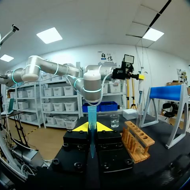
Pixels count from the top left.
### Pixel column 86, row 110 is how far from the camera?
77.9 in.

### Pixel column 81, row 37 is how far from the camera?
79.6 in.

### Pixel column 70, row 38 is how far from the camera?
78.1 in.

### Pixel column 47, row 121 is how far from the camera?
92.0 in.

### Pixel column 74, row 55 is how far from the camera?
99.0 in.

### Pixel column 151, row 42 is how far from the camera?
79.6 in.

